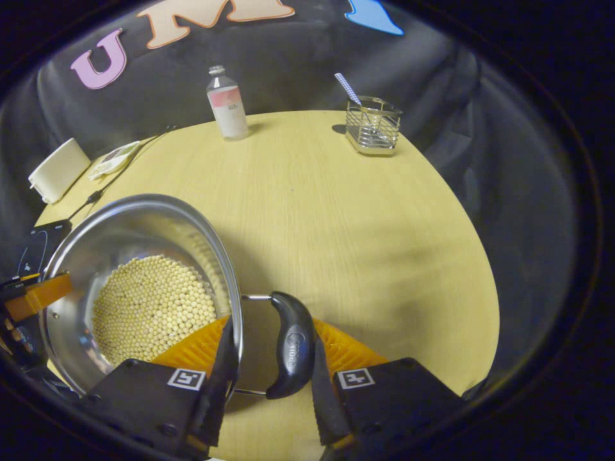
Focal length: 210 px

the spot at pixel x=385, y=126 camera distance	29.7 centimetres.
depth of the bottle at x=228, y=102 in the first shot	29.4 centimetres.
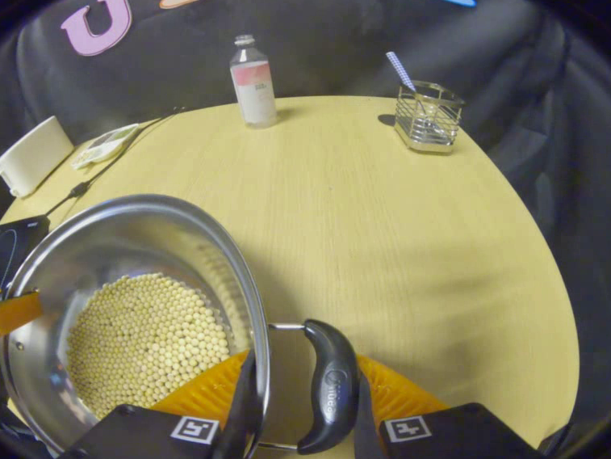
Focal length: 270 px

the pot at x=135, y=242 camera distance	19.5 centimetres.
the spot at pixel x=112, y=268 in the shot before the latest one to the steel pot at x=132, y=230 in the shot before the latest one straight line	7.4 centimetres.
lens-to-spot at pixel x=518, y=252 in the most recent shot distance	22.2 centimetres.
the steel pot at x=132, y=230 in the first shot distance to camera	17.0 centimetres.
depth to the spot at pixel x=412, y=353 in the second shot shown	16.7 centimetres.
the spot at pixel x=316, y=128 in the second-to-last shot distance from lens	40.7 centimetres.
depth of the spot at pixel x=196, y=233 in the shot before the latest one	15.6 centimetres.
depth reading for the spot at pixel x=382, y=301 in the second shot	20.0 centimetres.
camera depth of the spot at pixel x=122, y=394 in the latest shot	13.4 centimetres.
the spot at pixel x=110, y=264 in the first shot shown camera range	16.7 centimetres.
